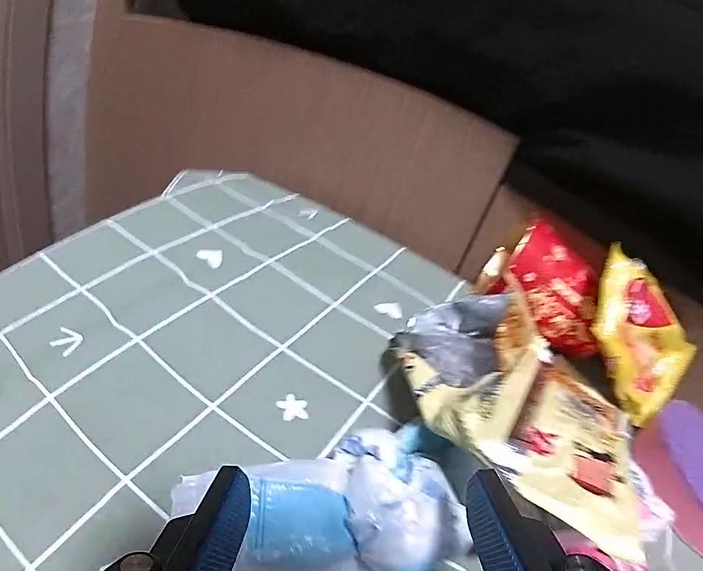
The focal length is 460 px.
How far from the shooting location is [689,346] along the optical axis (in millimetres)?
252

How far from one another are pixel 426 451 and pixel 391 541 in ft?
0.14

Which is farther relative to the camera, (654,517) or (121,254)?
(121,254)

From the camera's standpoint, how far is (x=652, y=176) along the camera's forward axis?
0.22 metres

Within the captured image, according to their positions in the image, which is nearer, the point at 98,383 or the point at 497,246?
the point at 98,383

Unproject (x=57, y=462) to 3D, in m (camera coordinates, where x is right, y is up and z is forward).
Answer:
(-0.106, -0.059, 0.129)

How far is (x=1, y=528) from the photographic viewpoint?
101mm

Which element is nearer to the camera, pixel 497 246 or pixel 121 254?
pixel 121 254

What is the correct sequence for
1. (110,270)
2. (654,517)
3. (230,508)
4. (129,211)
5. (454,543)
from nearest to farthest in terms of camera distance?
(230,508) → (454,543) → (654,517) → (110,270) → (129,211)

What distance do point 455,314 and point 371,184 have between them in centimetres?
15.0

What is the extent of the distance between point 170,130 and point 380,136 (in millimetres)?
236

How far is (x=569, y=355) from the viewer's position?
10.51 inches

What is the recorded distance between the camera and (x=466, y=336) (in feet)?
0.71

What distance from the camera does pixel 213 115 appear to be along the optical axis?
392 mm

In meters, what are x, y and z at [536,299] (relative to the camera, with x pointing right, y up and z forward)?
(0.109, -0.006, 0.255)

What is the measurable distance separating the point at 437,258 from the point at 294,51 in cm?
19.9

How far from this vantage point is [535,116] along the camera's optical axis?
25.4cm

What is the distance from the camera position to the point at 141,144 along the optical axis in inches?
17.99

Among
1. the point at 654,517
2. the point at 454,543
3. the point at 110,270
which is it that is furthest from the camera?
the point at 110,270

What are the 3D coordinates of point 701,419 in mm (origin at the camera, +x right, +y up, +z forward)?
(226, -76, 220)

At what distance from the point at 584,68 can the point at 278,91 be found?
0.23 m

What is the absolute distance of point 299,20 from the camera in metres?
0.30

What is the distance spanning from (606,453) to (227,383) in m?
0.16
